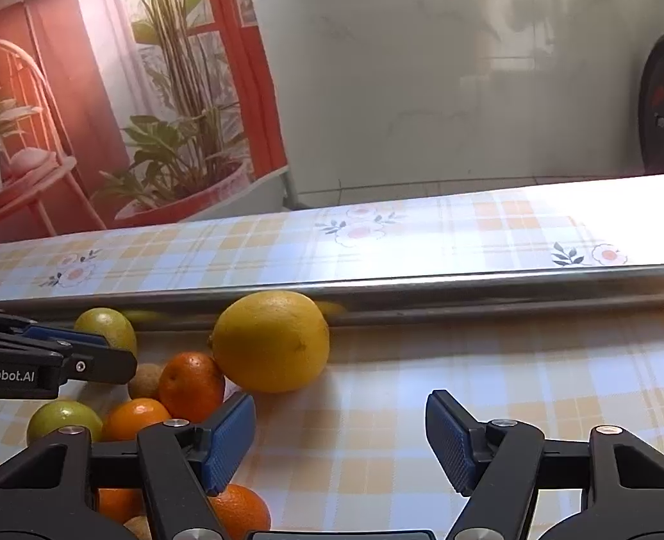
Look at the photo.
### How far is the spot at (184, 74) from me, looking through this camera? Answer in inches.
37.8 in

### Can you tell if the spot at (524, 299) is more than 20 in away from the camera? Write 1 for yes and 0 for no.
0

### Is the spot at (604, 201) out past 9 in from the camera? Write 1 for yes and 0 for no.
1

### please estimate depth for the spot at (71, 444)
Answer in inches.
3.1 in

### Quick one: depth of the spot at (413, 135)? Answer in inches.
52.9 in

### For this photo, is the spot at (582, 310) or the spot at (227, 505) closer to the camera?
the spot at (227, 505)

